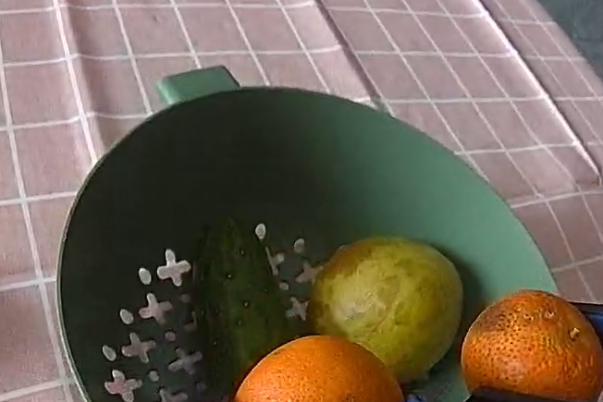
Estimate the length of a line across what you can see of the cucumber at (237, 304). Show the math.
Physical size ≈ 3.5 cm
Opposite edges: (196, 312), (283, 297)
Apparent size = √((283 − 196)² + (312 − 297)²) = 88 px
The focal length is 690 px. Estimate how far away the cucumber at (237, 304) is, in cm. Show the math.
Depth = focal length × physical size ÷ apparent size = 690 × 3.5 ÷ 88 = 27.4 cm
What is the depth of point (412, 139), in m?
0.30
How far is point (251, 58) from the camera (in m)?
0.41
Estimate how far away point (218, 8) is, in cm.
42.7
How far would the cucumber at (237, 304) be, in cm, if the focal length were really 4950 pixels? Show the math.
Depth = focal length × physical size ÷ apparent size = 4950 × 3.5 ÷ 88 = 196.9 cm
